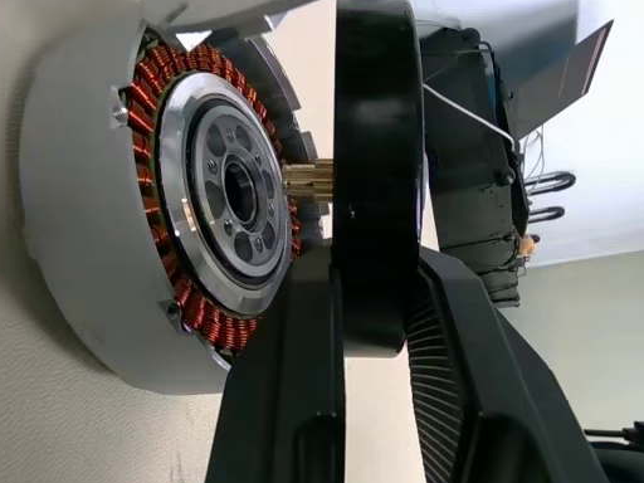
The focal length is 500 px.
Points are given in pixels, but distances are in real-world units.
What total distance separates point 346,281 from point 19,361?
0.198 feet

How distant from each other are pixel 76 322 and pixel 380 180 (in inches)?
2.46

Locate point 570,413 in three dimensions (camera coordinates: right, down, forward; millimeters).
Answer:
(30, 21, 60)

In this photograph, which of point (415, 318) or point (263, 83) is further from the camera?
point (263, 83)

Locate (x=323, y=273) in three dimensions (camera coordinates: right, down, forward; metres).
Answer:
(0.000, 0.006, 0.086)

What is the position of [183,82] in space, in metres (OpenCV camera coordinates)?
(-0.030, -0.034, 0.106)

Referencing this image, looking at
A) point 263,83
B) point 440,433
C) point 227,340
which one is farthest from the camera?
point 263,83

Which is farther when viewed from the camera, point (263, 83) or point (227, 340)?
point (263, 83)

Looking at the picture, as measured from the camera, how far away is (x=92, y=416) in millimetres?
103

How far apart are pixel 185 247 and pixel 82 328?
2.4 cm

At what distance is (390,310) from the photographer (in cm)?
8.9

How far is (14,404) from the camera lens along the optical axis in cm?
8.7

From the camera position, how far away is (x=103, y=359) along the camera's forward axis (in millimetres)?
99

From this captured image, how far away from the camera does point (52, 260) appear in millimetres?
89

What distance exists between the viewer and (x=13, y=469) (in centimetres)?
8.4

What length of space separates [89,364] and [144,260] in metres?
0.04

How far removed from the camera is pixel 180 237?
9.6 cm

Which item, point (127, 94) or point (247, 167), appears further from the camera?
point (247, 167)

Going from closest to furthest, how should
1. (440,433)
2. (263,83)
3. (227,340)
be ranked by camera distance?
(440,433) < (227,340) < (263,83)

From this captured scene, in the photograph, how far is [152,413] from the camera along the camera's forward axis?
0.390 feet

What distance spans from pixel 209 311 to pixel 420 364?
0.04 meters

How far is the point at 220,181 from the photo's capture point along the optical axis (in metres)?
0.11
